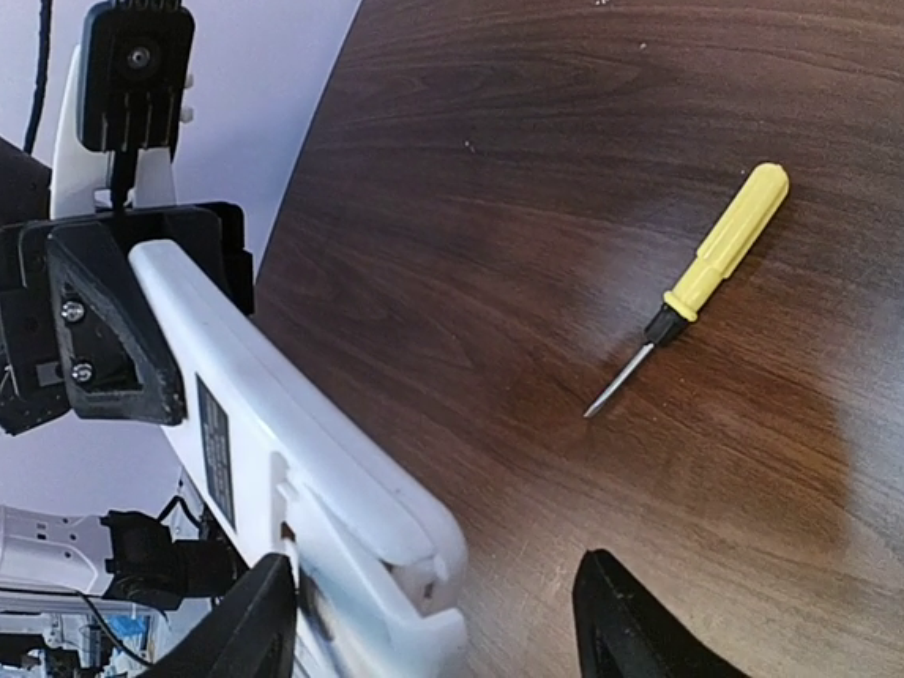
Suppose the camera faces due south. Is the black label at <215, 417> on the west or east side of the screwdriver at <758, 201>?

East.

If a sheet slid horizontally across the camera's lens and covered the screwdriver at <758, 201> before the black label at <215, 417>, which side did it come in from, right or left?

Right.

If y counts upward from the bottom of the image, does max(y of the screwdriver at <758, 201>, y of the black label at <215, 417>) equal the y of the screwdriver at <758, 201>?

Yes.

